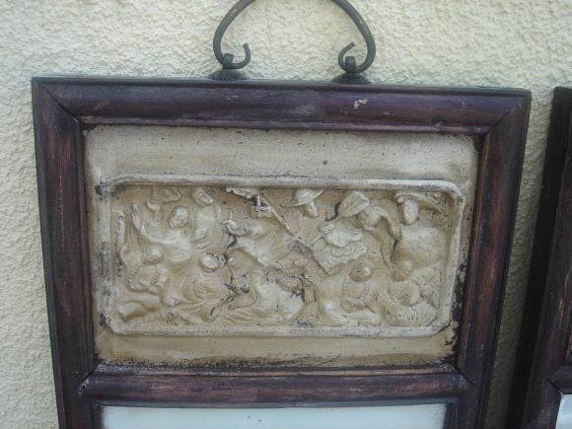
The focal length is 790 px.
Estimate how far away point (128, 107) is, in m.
0.446
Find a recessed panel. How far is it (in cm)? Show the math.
Position in the image: (278, 246)
Endpoints: (92, 246), (467, 246)
Size in pixels = 467 - 92 = 375 px
True size ≈ 22.5 cm
Depth = focal length * true size / size in pixels = 790 * 22.5 / 375 = 47.4 cm
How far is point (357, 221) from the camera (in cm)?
47.5
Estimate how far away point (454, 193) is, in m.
0.468
